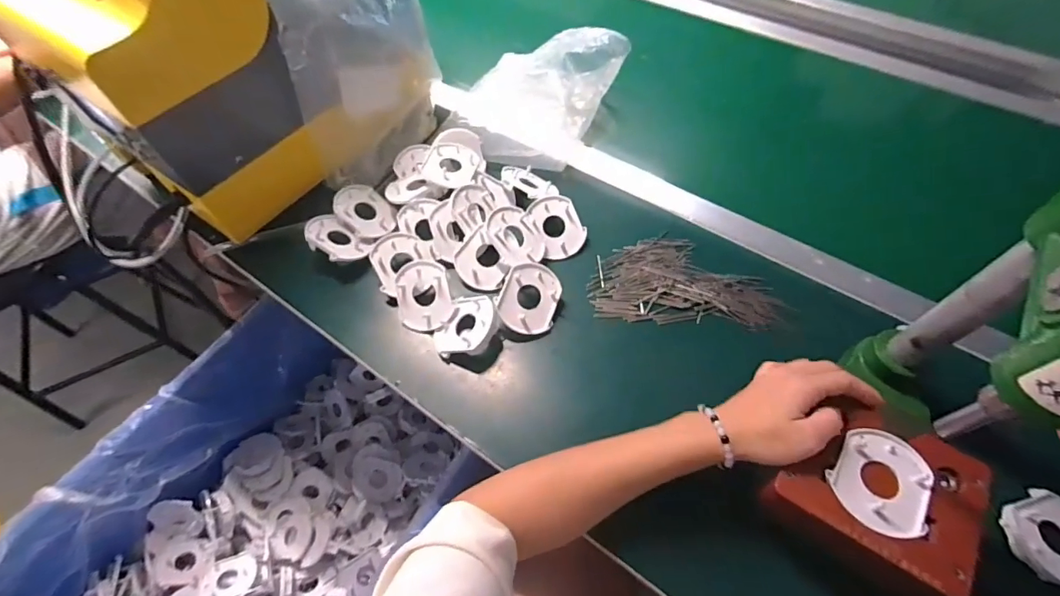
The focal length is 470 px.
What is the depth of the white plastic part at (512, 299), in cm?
47.0
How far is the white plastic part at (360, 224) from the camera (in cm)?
53.4
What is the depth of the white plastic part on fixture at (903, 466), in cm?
32.9
